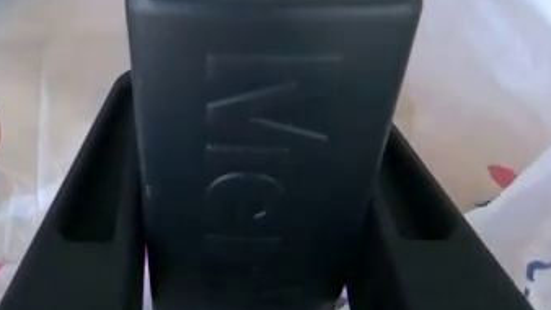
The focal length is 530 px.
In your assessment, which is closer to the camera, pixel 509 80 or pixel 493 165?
pixel 509 80

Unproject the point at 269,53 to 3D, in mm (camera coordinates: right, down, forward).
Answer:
(-1, -12, 61)

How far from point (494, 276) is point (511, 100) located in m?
0.08

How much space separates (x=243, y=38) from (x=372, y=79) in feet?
0.05

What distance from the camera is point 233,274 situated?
0.292ft

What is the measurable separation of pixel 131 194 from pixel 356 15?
0.05 m

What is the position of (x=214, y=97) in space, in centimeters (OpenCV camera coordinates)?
(-0.8, -0.7, 6.4)

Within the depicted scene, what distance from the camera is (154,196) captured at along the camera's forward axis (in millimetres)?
76

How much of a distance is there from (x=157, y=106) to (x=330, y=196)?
0.03 metres

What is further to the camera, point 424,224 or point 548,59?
point 548,59

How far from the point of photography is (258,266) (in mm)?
88

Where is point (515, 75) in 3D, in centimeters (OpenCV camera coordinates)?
(5.8, -2.0, 14.1)

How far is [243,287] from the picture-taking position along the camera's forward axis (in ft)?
0.30

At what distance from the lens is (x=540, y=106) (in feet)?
0.46

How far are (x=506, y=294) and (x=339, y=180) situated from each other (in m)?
0.03

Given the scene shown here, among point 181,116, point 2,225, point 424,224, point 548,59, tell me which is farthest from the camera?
point 2,225

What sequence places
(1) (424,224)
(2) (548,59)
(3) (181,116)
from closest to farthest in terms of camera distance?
(3) (181,116) < (1) (424,224) < (2) (548,59)

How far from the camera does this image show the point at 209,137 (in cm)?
6.9

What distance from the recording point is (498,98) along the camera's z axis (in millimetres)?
147

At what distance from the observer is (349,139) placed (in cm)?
7.1

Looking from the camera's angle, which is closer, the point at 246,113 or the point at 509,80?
the point at 246,113

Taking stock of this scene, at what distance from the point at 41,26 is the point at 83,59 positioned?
21 mm

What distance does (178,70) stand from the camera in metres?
0.06
